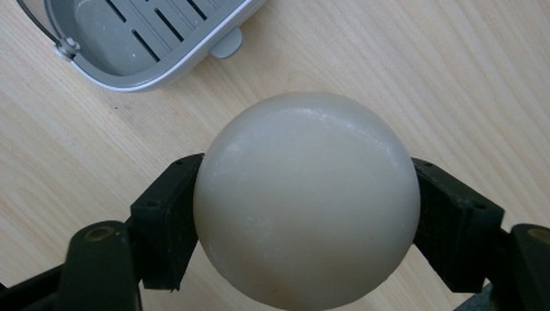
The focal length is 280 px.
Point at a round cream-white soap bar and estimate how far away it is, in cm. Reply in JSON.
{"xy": [308, 195], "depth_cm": 7.4}
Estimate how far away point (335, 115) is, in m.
0.072
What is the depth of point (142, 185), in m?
0.196
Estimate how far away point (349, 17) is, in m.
0.185
